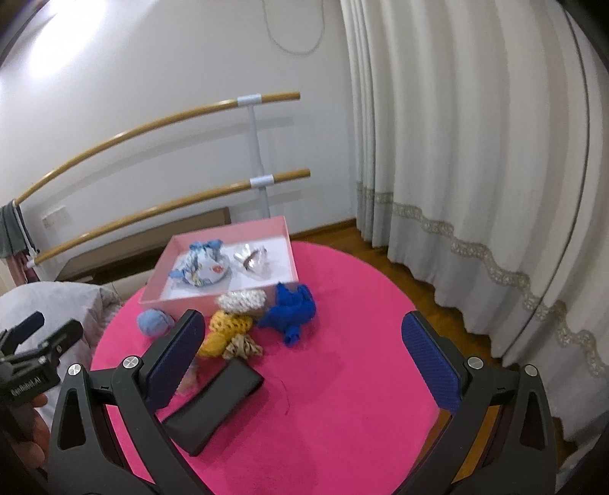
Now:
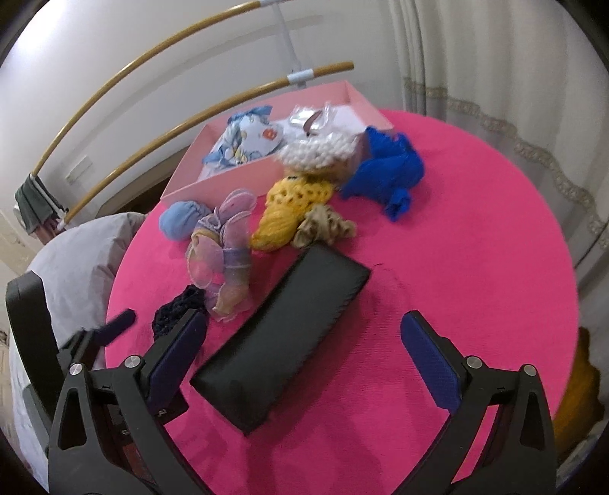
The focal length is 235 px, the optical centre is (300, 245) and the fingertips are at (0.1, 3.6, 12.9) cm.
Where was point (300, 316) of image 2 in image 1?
[222, 398]
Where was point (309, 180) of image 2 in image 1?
[236, 316]
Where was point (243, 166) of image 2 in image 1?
[197, 294]
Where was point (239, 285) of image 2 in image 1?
[191, 376]
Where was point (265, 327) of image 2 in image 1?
[203, 401]
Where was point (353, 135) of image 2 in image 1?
[264, 292]
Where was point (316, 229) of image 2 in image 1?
[236, 350]
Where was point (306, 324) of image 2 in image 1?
[225, 403]
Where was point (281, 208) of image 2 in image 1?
[217, 334]
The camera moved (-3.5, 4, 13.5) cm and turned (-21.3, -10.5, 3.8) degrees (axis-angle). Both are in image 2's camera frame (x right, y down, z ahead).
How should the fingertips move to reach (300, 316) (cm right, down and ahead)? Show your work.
Match in image 1: (222, 398)
Lens distortion: too large to triangulate
Depth ≈ 14.2 cm
Right of the camera = (x - centre x) · depth / focal length = (300 - 300) · 14.2 / 235 = 0.0 cm
Down from the camera = (y - centre y) · depth / focal length = (316 - 245) · 14.2 / 235 = 4.3 cm
Offset = (right, down, depth) - fingertips = (0.0, 4.3, 14.2) - (0.1, 3.6, 12.9) = (-0.1, 0.7, 1.3) cm
Between the fingers? maybe
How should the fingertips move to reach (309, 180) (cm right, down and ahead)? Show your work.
Match in image 1: (236, 316)
Lens distortion: too large to triangulate
Depth ≈ 20.7 cm
Right of the camera ≈ 0.8 cm
Down from the camera ≈ -5.9 cm
Offset = (right, down, depth) - fingertips = (0.8, -5.9, 20.7) - (0.1, 3.6, 12.9) = (0.7, -9.5, 7.8) cm
Between the fingers? no
